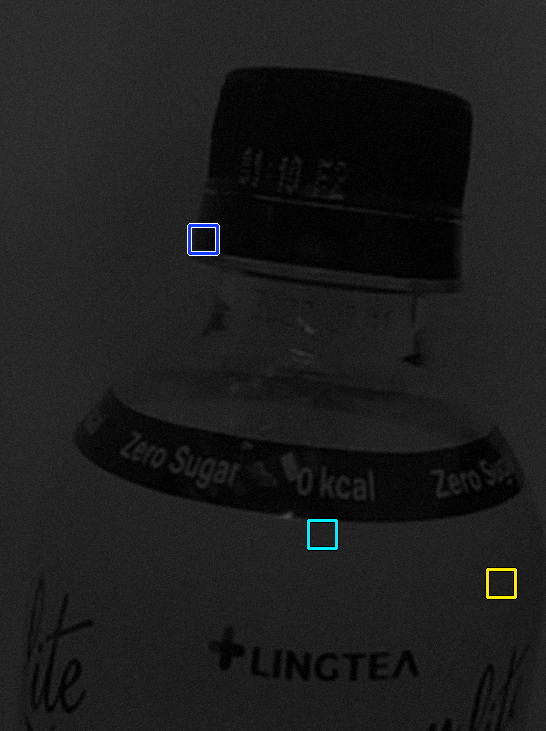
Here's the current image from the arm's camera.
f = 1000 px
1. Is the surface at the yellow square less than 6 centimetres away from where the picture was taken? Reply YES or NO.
NO
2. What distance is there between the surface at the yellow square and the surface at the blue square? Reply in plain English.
Measured point to point, the surface at the yellow square and the surface at the blue square are 5.0 centimetres apart.
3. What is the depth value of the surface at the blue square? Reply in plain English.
Relative to the camera, the surface at the blue square sits at a depth of 11.3 centimetres.
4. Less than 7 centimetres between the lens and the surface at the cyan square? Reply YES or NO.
NO
